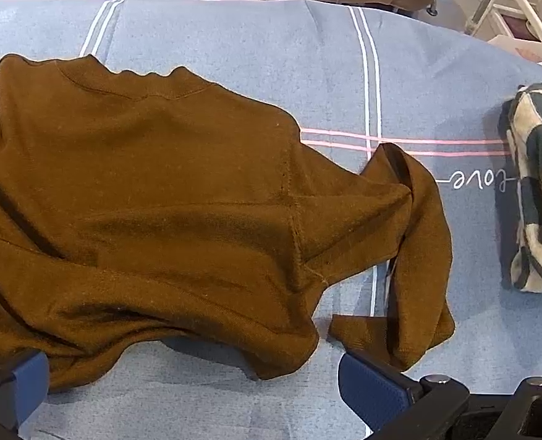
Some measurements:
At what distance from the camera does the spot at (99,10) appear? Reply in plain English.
Close to 20.1 in.
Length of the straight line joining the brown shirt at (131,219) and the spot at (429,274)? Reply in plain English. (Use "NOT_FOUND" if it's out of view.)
Just about 10.6 in.
